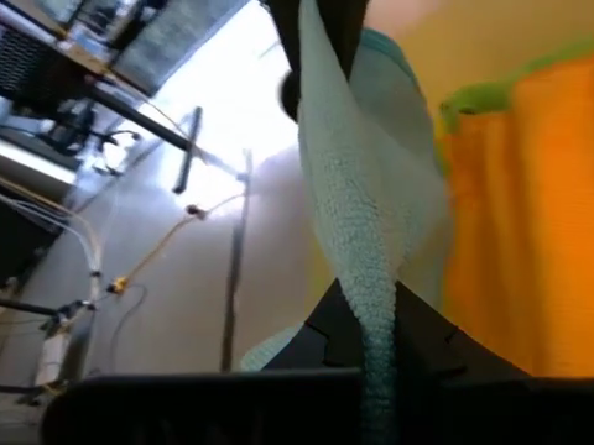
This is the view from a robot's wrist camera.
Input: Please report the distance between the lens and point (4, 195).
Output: approximately 12.8ft
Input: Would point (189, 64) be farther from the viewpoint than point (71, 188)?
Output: no
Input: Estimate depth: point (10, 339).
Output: approximately 11.7ft
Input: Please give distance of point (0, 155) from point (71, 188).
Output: approximately 2.1ft
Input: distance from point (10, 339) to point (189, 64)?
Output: approximately 9.1ft
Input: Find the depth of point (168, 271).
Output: approximately 7.9ft
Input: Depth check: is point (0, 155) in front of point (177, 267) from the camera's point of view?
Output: no
